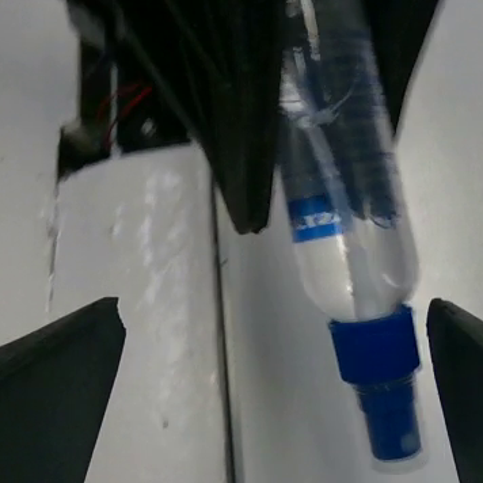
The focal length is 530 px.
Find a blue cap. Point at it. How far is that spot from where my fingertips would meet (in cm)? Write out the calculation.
Where the fingertips would meet: pixel (273, 311), depth ~ 14.9 cm
Blue cap: pixel (377, 349), depth ~ 13.1 cm
Ahead = object depth - fingertip depth = 13.1 - 14.9 = -1.8 cm
Right of the fingertips ~ 2.6 cm
Down from the fingertips ~ 0.7 cm
Straight-line distance = sqrt(ahead**2 + right**2 + down**2) = sqrt((-1.8)**2 + 2.6**2 + 0.7**2) = 3.2 cm
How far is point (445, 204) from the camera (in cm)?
43.2
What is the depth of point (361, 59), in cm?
13.8
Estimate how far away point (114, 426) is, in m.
0.413
